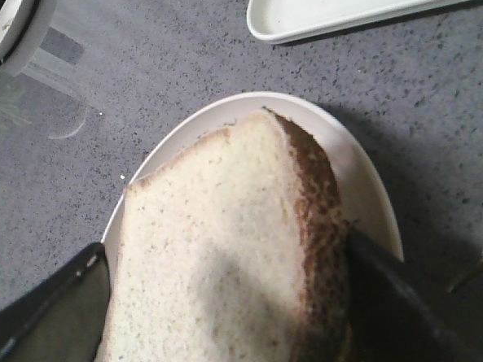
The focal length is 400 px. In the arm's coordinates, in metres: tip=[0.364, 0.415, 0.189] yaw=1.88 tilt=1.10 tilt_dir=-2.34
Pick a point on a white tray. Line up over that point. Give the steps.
White tray: pixel (293, 6)
Spot straight below the gripper: (236, 269)
Error right in the image ≈ -0.001 m
Error up in the image ≈ 0.174 m
Image right, in the arm's axes = (cos(yaw), sin(yaw)) = (cos(1.88), sin(1.88)) = (-0.304, 0.953)
Image up, in the arm's axes = (-sin(yaw), cos(yaw)) = (-0.953, -0.304)
Move = error right * image right + error up * image up = -0.001 * (-0.304, 0.953) + 0.174 * (-0.953, -0.304) = (-0.166, -0.054) m
New position = tip + move = (0.364, 0.415) + (-0.166, -0.054) = (0.198, 0.361) m
Distance to move = sqrt((-0.166)^2 + (-0.054)^2) = 0.175 m
Already lined up (within 0.02 m)? 0.175 >= 0.02, so no
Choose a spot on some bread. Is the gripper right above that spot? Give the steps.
Bread: pixel (232, 274)
Spot straight below the gripper: (236, 269)
Error right in the image ≈ -0.002 m
Error up in the image ≈ 0.000 m
Image right, in the arm's axes = (cos(yaw), sin(yaw)) = (cos(1.88), sin(1.88)) = (-0.304, 0.953)
Image up, in the arm's axes = (-sin(yaw), cos(yaw)) = (-0.953, -0.304)
Move = error right * image right + error up * image up = -0.002 * (-0.304, 0.953) + 0.000 * (-0.953, -0.304) = (0.001, -0.002) m
New position = tip + move = (0.364, 0.415) + (0.001, -0.002) = (0.365, 0.413) m
Distance to move = sqrt(0.001^2 + (-0.002)^2) = 0.002 m
Lined up (within 0.02 m)? 0.002 < 0.02, so yes
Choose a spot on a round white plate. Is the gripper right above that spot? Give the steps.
Round white plate: pixel (367, 209)
Spot straight below the gripper: (236, 269)
Error right in the image ≈ 0.026 m
Error up in the image ≈ 0.023 m
Image right, in the arm's axes = (cos(yaw), sin(yaw)) = (cos(1.88), sin(1.88)) = (-0.304, 0.953)
Image up, in the arm's axes = (-sin(yaw), cos(yaw)) = (-0.953, -0.304)
Move = error right * image right + error up * image up = 0.026 * (-0.304, 0.953) + 0.023 * (-0.953, -0.304) = (-0.030, 0.018) m
New position = tip + move = (0.364, 0.415) + (-0.030, 0.018) = (0.334, 0.433) m
Distance to move = sqrt((-0.030)^2 + 0.018^2) = 0.035 m
Lined up (within 0.02 m)? 0.035 >= 0.02, so no
